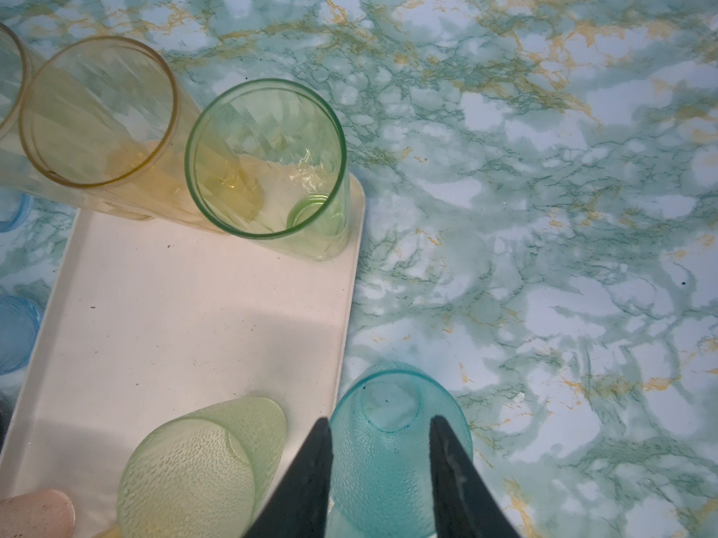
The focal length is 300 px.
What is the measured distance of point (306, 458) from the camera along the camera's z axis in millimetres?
75

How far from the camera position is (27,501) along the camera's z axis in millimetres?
250

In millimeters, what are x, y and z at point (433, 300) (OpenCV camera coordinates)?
(72, 28, 285)

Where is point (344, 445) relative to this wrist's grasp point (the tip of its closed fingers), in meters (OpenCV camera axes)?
(-0.012, 0.039, 0.067)

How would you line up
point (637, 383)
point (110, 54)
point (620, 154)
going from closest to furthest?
point (110, 54), point (637, 383), point (620, 154)

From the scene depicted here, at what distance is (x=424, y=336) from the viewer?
28.0cm

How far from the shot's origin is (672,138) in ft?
1.002

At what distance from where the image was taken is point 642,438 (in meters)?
0.260

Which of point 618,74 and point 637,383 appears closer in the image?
point 637,383

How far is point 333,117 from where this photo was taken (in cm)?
15.8

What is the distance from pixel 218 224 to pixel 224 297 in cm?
15.4

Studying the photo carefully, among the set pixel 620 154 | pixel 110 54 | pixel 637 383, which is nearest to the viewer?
pixel 110 54

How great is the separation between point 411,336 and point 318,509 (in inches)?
8.24

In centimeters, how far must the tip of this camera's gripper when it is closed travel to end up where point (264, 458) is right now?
13.5

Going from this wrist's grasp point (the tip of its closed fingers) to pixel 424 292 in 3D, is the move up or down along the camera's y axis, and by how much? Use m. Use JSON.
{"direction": "up", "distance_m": 0.028}

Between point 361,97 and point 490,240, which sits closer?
point 490,240

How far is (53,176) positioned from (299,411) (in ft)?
0.733

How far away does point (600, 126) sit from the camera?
0.309m

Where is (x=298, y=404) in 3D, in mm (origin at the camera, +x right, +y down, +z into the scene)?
(-53, 113, 274)

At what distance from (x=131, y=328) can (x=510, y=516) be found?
1.207 ft

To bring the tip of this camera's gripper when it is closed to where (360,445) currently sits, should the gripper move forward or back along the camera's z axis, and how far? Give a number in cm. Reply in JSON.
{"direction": "forward", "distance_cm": 6.8}

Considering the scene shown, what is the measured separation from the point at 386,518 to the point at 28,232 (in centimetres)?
39.2

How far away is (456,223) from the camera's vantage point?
0.972 feet

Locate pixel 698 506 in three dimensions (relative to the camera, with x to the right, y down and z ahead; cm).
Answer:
(29.3, 19.3, 25.0)

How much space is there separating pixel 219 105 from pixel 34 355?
282 mm

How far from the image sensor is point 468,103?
31.6 centimetres

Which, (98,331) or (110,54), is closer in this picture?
(110,54)
